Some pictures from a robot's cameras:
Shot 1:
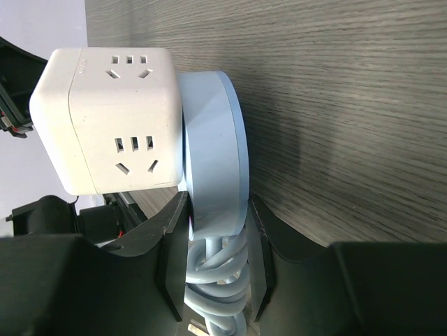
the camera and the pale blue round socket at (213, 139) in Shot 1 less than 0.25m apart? Yes.
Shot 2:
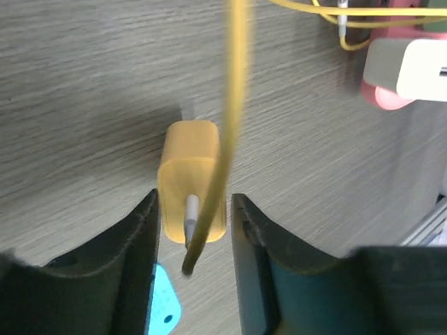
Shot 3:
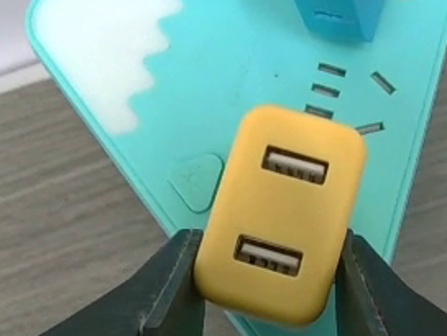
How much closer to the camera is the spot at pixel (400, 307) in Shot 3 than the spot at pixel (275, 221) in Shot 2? 0.176m.
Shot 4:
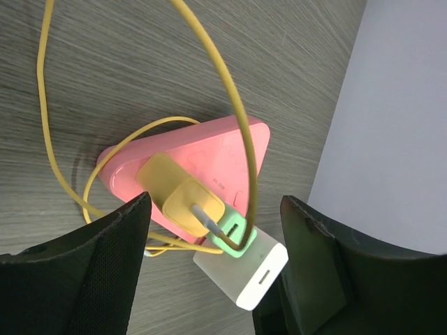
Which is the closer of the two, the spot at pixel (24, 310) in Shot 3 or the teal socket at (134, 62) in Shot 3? The teal socket at (134, 62) in Shot 3.
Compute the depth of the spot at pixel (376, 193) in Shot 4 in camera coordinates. Approximately 0.423m.
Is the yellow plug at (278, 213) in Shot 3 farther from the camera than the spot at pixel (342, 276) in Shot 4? Yes.
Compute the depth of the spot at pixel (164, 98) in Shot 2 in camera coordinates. Approximately 0.167m.
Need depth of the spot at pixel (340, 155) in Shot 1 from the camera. Approximately 0.128m.
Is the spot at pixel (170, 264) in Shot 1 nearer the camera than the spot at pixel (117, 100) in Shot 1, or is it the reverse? The spot at pixel (170, 264) in Shot 1.
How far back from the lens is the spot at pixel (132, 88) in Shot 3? Approximately 0.165m.
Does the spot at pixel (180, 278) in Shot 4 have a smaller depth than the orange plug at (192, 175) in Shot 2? No.
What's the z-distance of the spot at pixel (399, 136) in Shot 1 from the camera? Approximately 0.106m.
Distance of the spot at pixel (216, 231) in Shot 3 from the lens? Approximately 0.121m.
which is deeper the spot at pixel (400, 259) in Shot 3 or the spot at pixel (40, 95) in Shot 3 The spot at pixel (40, 95) in Shot 3.
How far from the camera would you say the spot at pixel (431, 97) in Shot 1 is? Approximately 0.096m.
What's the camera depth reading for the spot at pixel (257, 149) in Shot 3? Approximately 0.123m.
